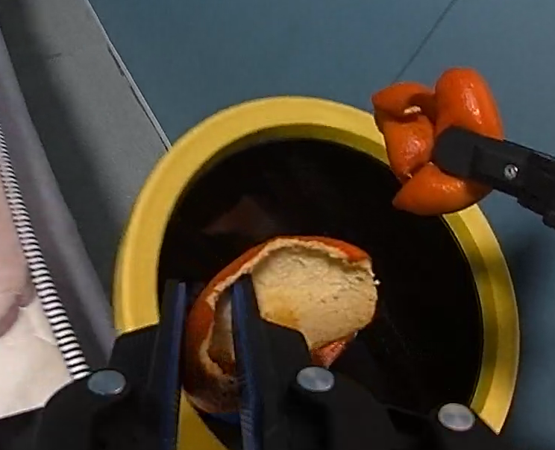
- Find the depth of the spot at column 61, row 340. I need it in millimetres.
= 209
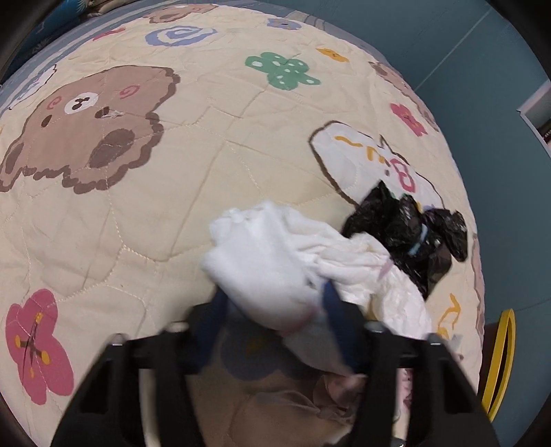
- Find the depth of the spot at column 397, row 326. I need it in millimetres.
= 109
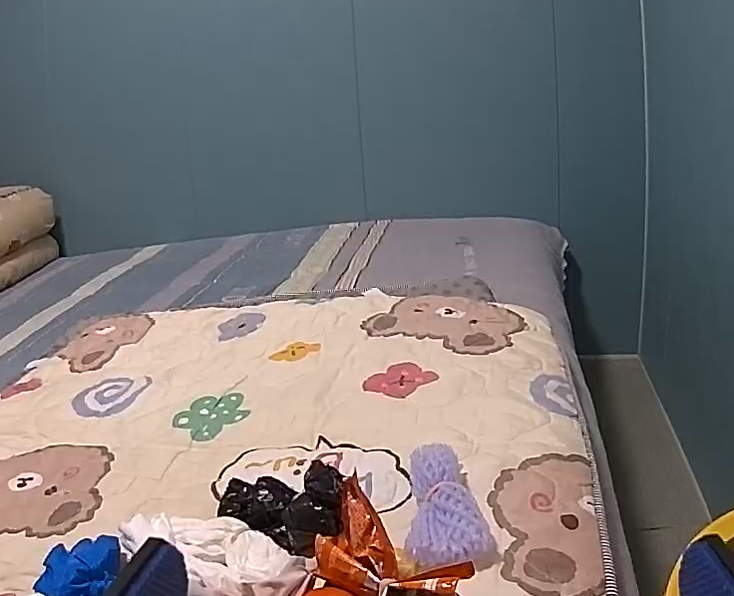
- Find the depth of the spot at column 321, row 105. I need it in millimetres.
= 1865
